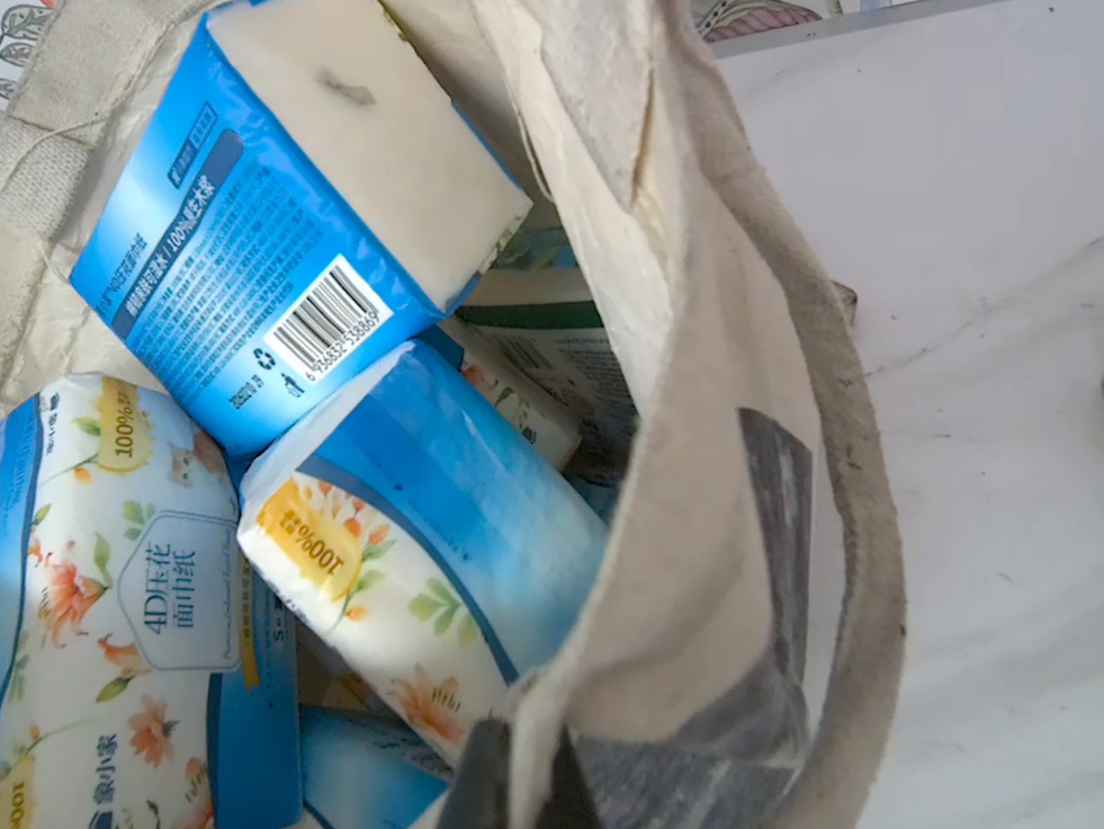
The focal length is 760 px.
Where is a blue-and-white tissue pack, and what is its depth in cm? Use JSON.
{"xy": [315, 206], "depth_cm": 18.8}
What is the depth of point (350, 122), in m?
0.192
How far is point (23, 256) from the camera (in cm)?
27.1
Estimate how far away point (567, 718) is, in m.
0.083
